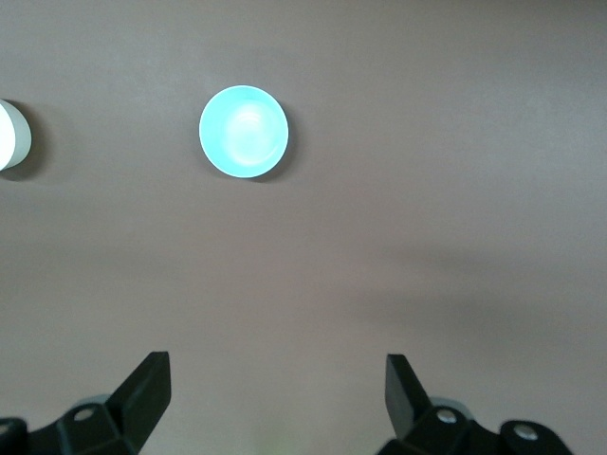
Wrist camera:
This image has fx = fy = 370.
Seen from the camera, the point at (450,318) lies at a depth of 57.2 cm.
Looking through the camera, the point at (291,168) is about 53.8 cm away.
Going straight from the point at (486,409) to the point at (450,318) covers 17.6 cm.
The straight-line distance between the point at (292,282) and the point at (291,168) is 17.6 cm.
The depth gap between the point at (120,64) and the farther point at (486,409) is 8.3 cm.
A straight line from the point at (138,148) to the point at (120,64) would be 11.8 cm long.
